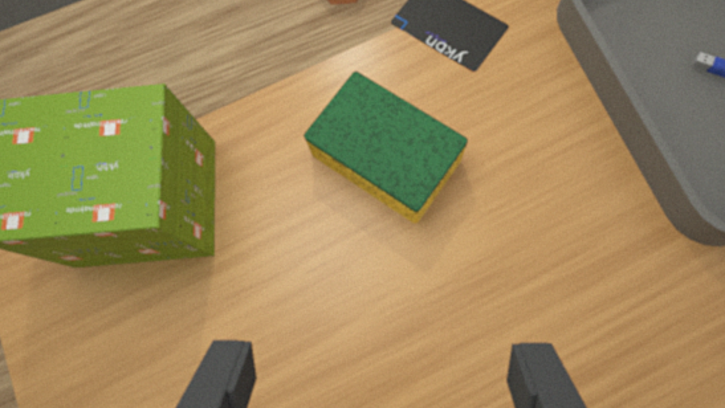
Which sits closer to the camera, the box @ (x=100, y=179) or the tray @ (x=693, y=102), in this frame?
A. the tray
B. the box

B.

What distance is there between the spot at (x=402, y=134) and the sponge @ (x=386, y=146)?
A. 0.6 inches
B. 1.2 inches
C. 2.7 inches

A.

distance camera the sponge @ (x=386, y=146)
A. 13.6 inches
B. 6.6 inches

A.

